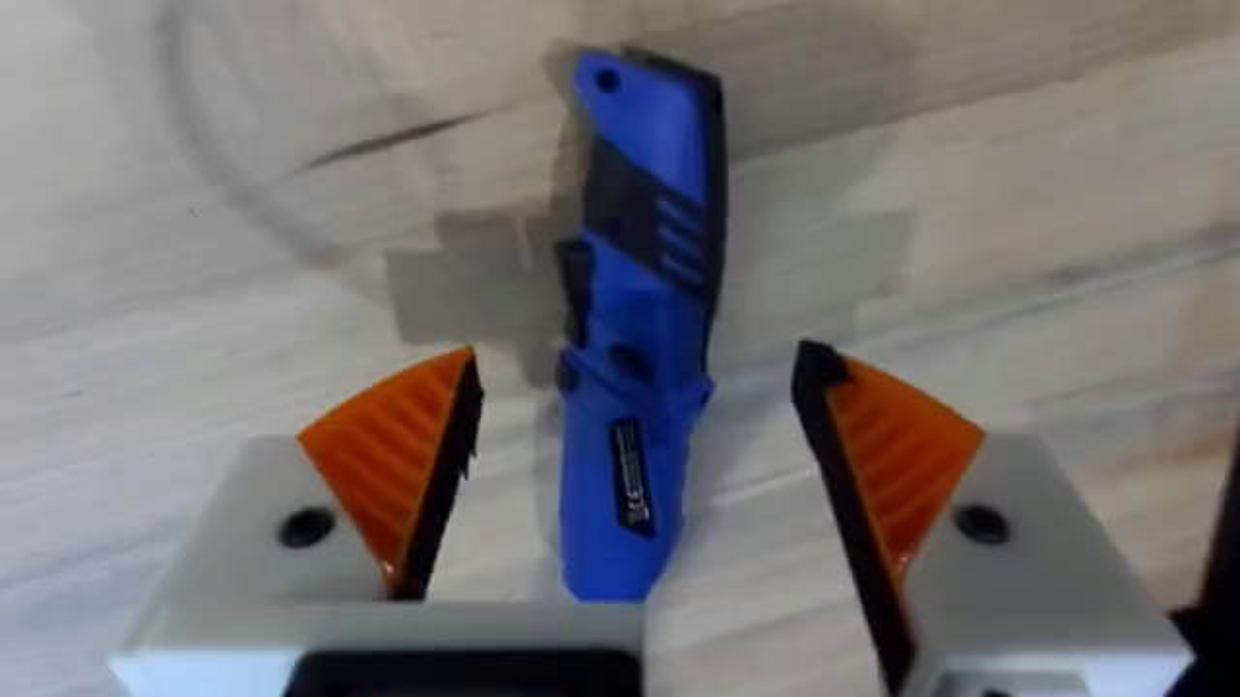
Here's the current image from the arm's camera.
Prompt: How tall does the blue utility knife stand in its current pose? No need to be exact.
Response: In this pose, the height of the blue utility knife is 0.04 m.

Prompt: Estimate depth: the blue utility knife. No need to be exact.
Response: From the lens, the blue utility knife is about 0.21 m away.

